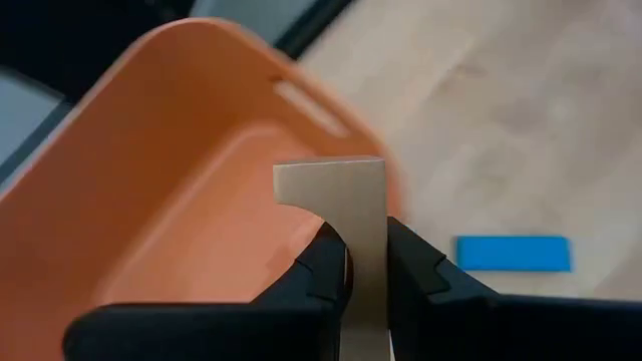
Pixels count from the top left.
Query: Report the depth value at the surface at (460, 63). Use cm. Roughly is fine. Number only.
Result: 28
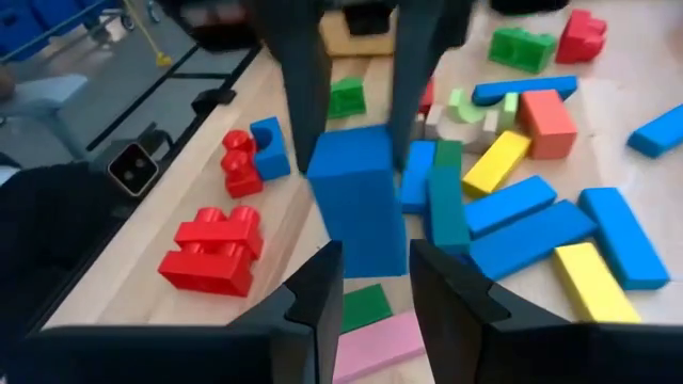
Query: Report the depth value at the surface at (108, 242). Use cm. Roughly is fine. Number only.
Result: 33
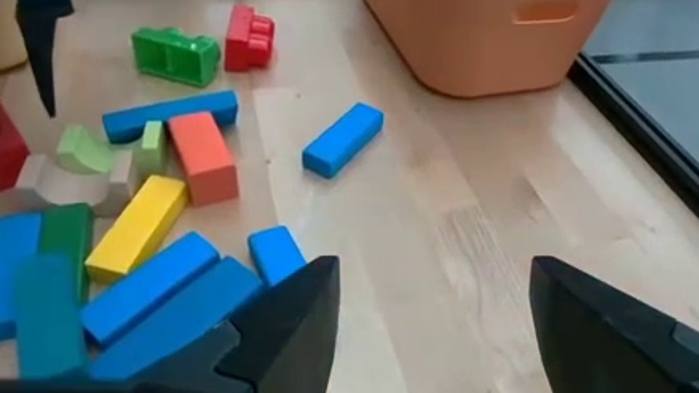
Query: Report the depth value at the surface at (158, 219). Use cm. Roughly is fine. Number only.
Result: 32
